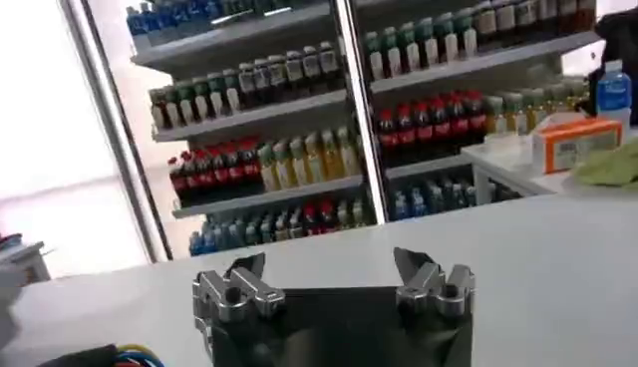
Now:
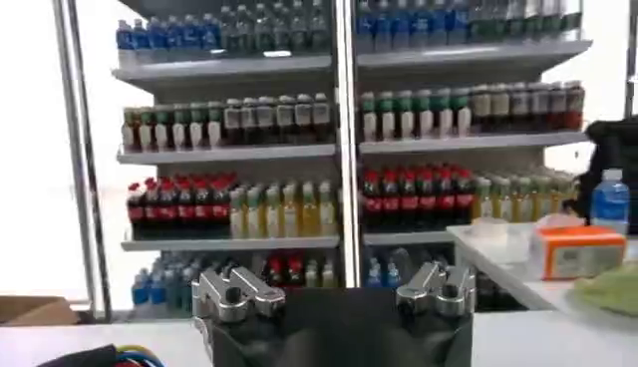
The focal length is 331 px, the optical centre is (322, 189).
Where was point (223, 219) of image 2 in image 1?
[256, 176]
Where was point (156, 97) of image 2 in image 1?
[173, 76]
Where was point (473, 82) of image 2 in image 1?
[474, 1]
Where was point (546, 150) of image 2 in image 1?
[563, 57]
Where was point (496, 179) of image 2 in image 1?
[508, 95]
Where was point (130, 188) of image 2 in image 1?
[169, 163]
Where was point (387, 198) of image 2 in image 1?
[403, 132]
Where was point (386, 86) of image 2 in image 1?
[388, 22]
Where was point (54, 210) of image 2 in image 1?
[108, 197]
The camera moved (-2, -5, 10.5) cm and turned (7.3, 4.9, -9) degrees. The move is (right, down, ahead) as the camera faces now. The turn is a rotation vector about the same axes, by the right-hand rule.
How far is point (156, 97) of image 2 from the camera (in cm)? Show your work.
Match in image 1: (173, 76)
Lens distortion: small
Corrected for the turn = (173, 76) rotated by (-7.3, -4.9, 9) degrees = (161, 94)
Parallax in x = 161 - 156 = 5 px, too small to triangulate
Depth by eye: about 165.7 cm
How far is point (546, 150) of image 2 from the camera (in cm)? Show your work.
Match in image 1: (563, 57)
Lens distortion: small
Corrected for the turn = (563, 57) rotated by (-7.3, -4.9, 9) degrees = (528, 143)
Parallax in x = 528 - 546 = -18 px
Pixels from centre = 528 - 322 = 206 px
Depth = (focal length * move right - pixels from centre * move ahead) / parallax = (331 * (-2) - 206 * 10.5) / (-18) = (-662 - 2163) / (-18) = -2825 / (-18) = 156.9 cm
